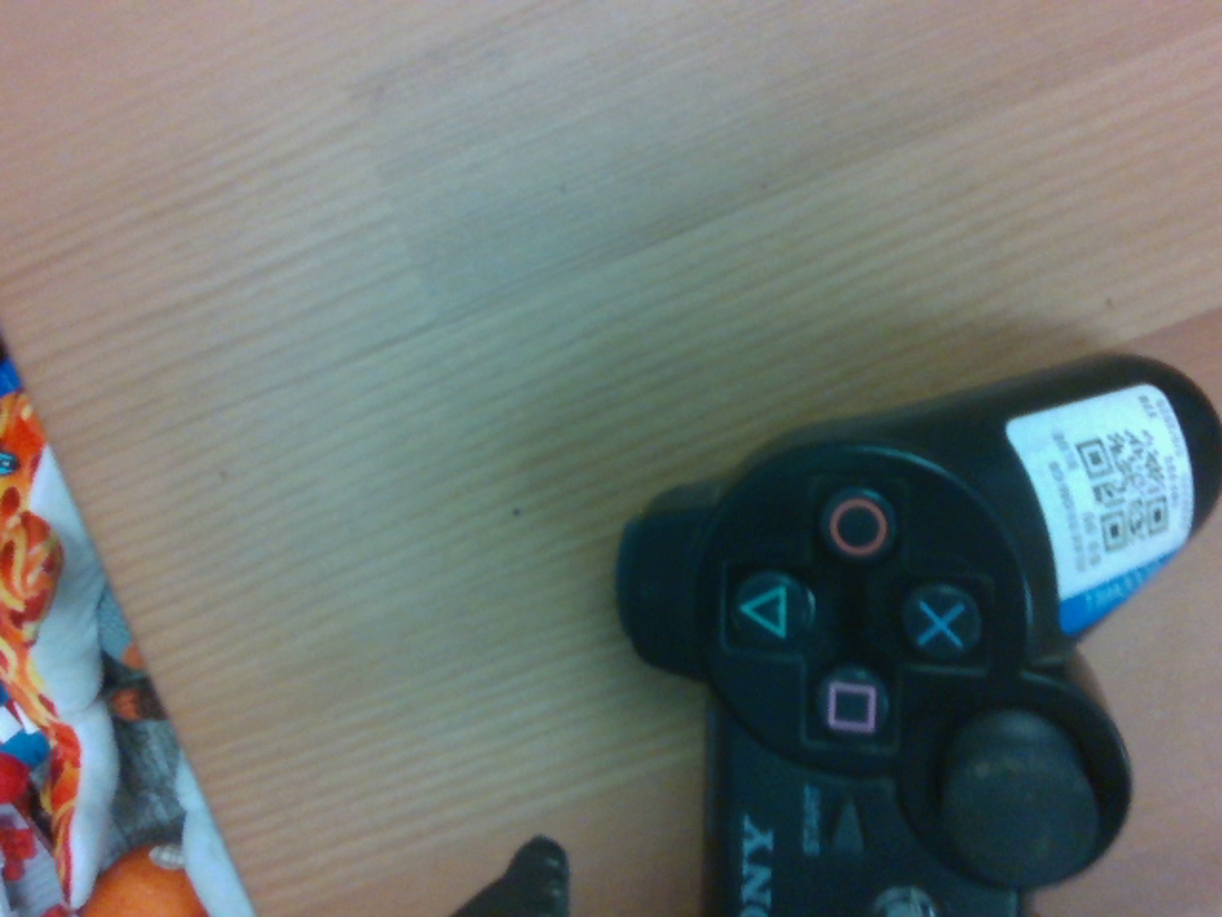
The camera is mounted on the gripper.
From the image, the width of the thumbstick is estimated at 1.9 centimeters.
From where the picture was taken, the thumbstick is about 15.0 centimeters away.
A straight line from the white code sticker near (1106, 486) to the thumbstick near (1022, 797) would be 4.4 centimeters long.
